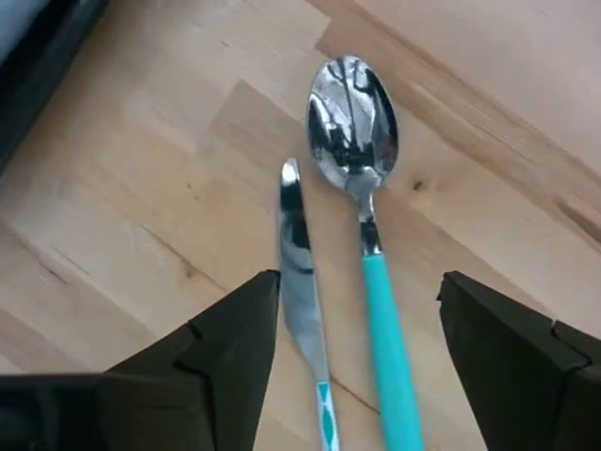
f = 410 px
- camera-to-point 421,104 distance: 7.3 inches
- distance between point 442,153 and point 590,124: 2.6 inches
- line length point 354,243 to point 560,129: 4.3 inches
- point 354,243 depth: 7.8 inches
- lens-to-point 442,153 distance: 7.4 inches
